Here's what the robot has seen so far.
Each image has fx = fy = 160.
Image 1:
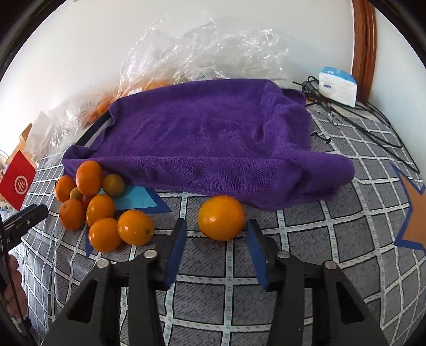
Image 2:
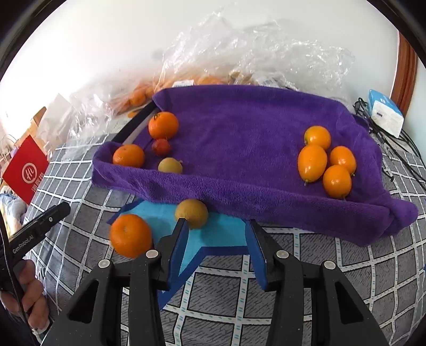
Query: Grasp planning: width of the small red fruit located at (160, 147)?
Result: 2.1cm
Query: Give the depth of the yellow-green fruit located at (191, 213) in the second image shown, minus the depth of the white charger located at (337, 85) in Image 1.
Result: -9.4cm
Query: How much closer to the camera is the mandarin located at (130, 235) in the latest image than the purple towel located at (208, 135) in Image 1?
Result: 8.1cm
